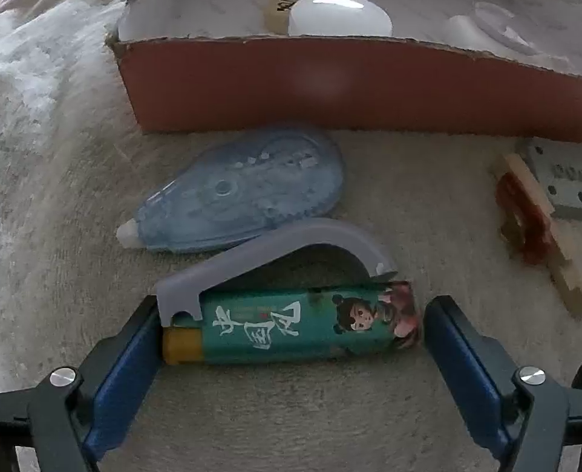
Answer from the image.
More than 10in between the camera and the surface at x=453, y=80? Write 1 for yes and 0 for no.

0

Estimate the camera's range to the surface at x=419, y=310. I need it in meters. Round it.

About 0.12m from the camera.

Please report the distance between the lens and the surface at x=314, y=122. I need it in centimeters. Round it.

Roughly 15cm.

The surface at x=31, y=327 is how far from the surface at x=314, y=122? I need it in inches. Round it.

~5in

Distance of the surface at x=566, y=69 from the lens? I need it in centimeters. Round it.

I'd say 13cm.

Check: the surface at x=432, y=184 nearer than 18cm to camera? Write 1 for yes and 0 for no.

1

